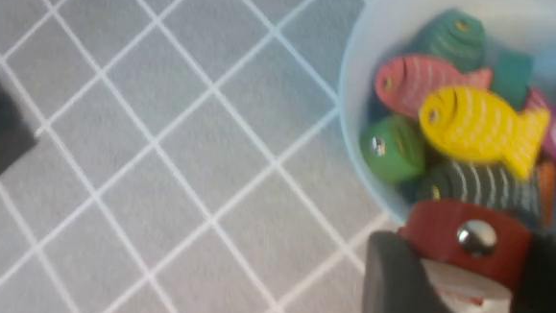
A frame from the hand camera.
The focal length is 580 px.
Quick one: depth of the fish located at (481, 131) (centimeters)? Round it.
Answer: roughly 20 cm
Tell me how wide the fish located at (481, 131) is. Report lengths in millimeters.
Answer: roughly 25 mm
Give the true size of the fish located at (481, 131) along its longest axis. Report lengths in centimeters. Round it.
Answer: roughly 4 cm
